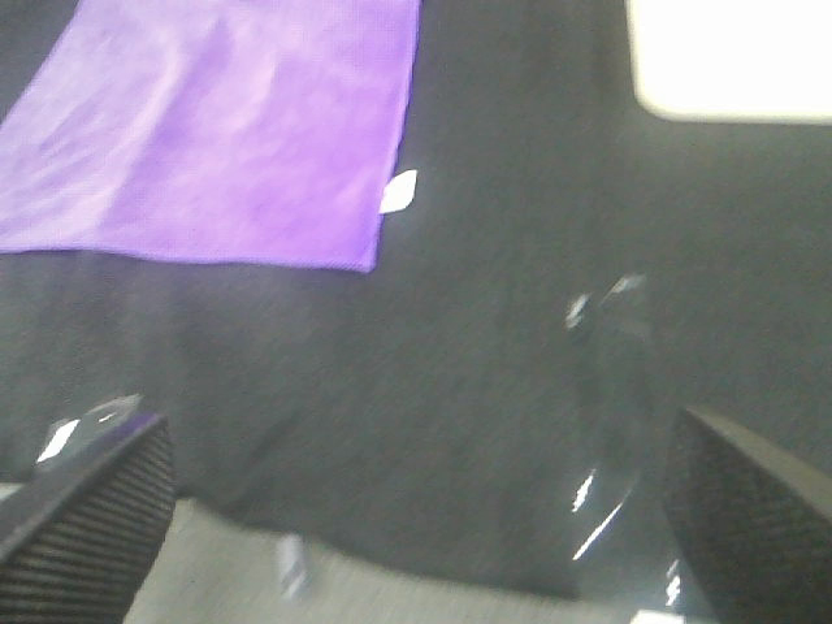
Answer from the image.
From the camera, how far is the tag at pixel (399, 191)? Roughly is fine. 0.44 meters
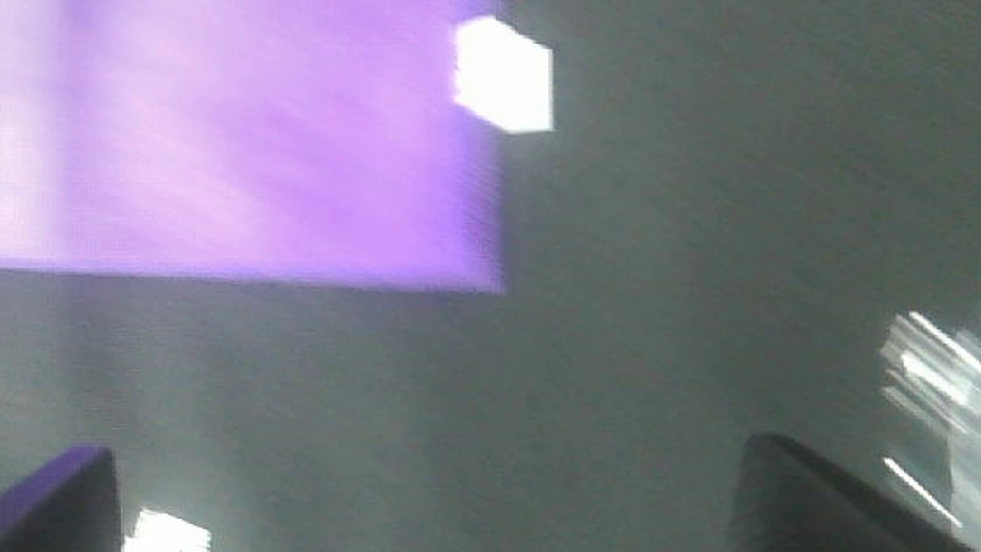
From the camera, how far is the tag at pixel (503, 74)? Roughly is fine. 0.28 meters
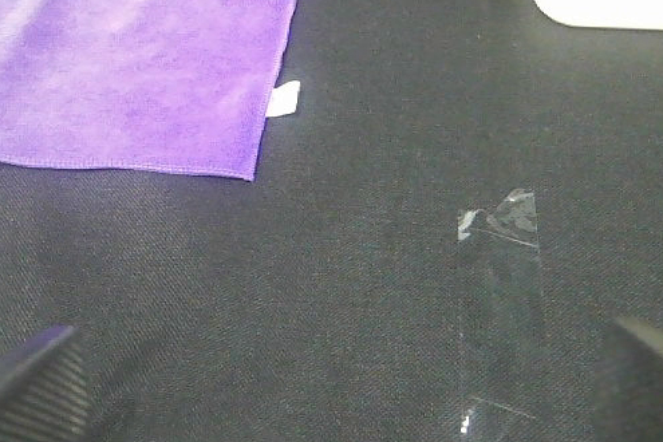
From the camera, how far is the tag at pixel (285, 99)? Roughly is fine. 0.44 meters
